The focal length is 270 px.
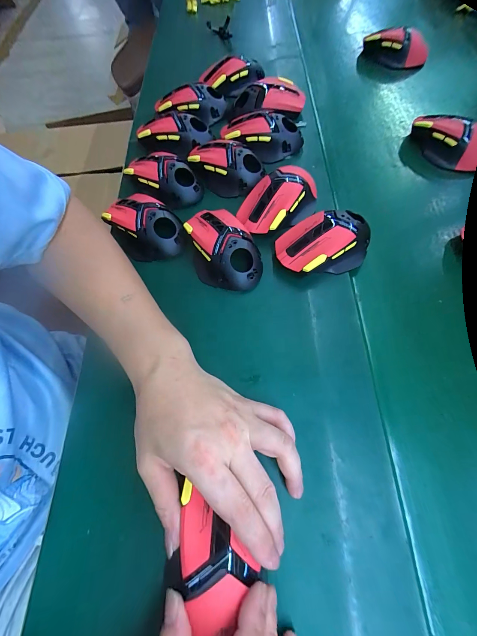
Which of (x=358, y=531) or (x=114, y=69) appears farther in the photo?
(x=114, y=69)

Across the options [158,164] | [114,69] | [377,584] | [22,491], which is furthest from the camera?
[114,69]

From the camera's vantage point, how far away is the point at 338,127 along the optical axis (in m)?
0.44

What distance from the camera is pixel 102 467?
9.30 inches

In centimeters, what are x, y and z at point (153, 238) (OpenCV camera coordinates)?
(-10.2, -9.5, 32.3)

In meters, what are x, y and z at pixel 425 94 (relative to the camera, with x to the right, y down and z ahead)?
(0.318, -0.379, 0.460)

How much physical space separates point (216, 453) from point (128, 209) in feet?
0.94

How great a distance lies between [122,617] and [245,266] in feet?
1.01

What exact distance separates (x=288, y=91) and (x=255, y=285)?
327 mm

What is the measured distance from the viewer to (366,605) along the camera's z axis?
0.20 metres

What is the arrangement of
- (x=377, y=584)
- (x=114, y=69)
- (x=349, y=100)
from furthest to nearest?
(x=114, y=69) → (x=349, y=100) → (x=377, y=584)

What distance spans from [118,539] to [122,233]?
0.31 metres

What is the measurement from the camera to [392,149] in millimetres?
397

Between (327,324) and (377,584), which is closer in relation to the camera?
(377,584)

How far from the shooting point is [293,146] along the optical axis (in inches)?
15.28

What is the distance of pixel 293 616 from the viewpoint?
0.651ft

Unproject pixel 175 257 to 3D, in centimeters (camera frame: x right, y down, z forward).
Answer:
(-7.7, -7.3, 33.1)

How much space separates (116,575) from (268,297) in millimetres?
276

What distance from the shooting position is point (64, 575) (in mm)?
223

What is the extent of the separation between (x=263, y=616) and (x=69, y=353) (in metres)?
0.35

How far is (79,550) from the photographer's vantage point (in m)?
0.23

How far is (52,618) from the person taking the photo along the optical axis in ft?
0.69

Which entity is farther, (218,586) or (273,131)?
(273,131)
